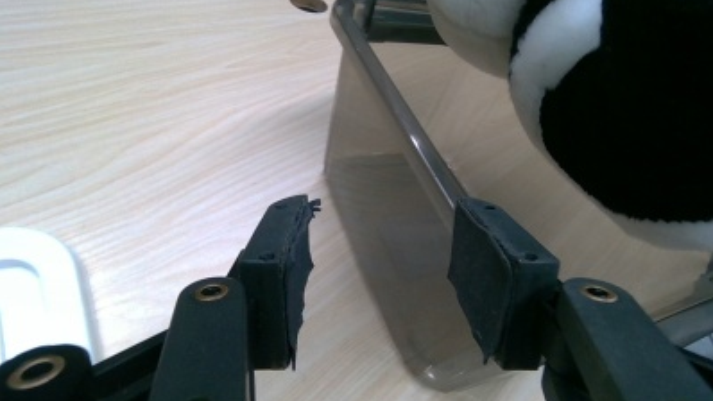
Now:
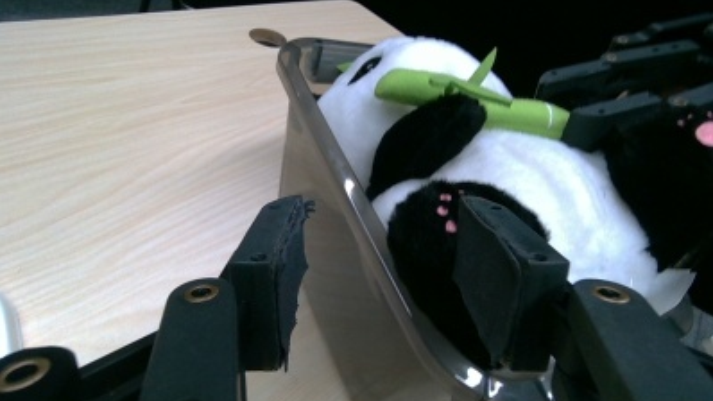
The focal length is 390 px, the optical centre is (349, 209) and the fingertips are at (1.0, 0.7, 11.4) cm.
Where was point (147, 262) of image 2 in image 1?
[201, 222]
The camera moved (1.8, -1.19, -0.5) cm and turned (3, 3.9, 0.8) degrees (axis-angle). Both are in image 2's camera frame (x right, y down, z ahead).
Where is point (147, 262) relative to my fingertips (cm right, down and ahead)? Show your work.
Match in image 1: (201, 222)
Lens distortion: small
With the camera's turn undone = (201, 222) rotated by (-3, -3.9, -0.8) degrees = (170, 246)
Shift in x = 170 - 147 = 23 px
Pixels from centre = 170 - 349 = -179 px
Depth = (focal length * move right - pixels from centre * move ahead) / shift = (390 * 1.8 - (-179) * (-0.5)) / 23 = (702 - 89.5) / 23 = 612.5 / 23 = 26.6 cm
Right of the camera = (x - centre x) * depth / focal length = (147 - 349) * 26.6 / 390 = -13.8 cm
Down from the camera = (y - centre y) * depth / focal length = (262 - 209) * 26.6 / 390 = 3.6 cm
From the fingertips = (right, down, depth) - fingertips = (-13.8, 3.6, 26.6) - (1.0, 0.7, 11.4) = (-14.8, 2.9, 15.2) cm
Between the fingers? no
